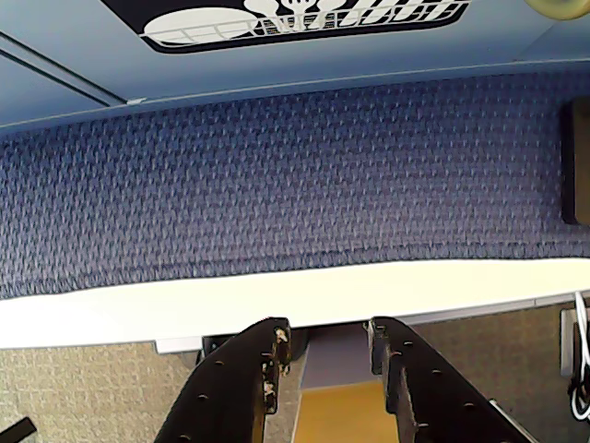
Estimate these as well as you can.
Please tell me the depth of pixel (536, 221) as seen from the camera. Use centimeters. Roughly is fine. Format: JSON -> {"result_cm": 41}
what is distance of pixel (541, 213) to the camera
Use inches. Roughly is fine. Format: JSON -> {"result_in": 16}
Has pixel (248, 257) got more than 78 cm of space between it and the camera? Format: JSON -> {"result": false}
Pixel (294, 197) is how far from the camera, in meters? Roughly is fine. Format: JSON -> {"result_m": 0.41}
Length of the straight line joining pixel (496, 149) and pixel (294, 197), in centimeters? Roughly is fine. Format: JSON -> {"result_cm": 14}
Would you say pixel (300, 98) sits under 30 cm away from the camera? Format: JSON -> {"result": false}
